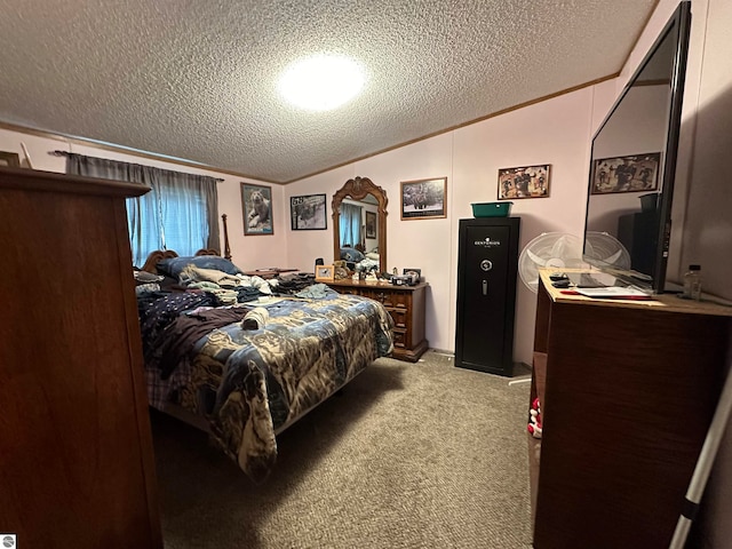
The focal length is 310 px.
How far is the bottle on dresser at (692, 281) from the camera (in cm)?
107.2
